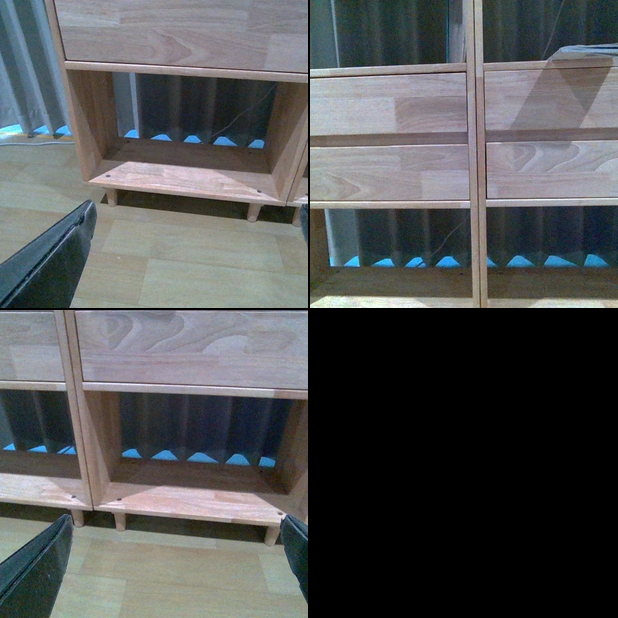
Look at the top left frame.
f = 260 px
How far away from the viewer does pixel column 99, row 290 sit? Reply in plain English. The camera sees pixel column 99, row 290 at a depth of 621 millimeters.
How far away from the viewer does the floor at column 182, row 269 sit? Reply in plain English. The camera sees the floor at column 182, row 269 at a depth of 663 millimeters.
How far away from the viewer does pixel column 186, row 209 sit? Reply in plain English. The camera sees pixel column 186, row 209 at a depth of 881 millimeters.
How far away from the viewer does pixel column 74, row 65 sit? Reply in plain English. The camera sees pixel column 74, row 65 at a depth of 552 millimeters.
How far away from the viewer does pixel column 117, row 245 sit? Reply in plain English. The camera sees pixel column 117, row 245 at a depth of 748 millimeters.
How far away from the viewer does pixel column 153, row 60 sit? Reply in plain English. The camera sees pixel column 153, row 60 at a depth of 511 millimeters.
